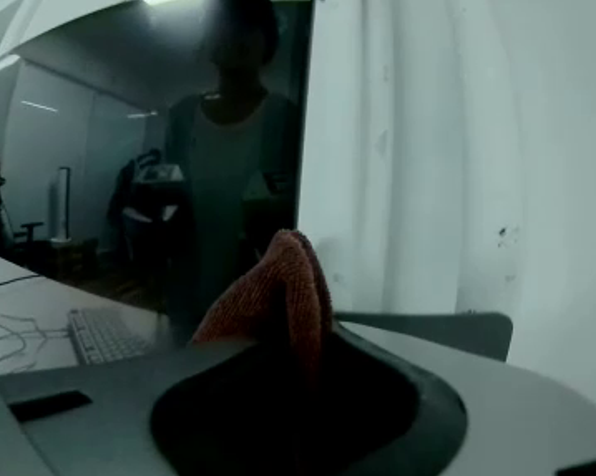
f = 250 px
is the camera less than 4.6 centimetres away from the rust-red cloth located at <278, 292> No.
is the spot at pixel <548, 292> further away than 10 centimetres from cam Yes.
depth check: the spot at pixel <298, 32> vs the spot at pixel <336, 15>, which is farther The spot at pixel <336, 15> is more distant.
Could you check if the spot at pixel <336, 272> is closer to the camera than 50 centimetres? Yes.
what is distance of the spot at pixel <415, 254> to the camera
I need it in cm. It's roughly 27.3 centimetres from the lens.
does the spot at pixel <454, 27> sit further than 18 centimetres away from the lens Yes.
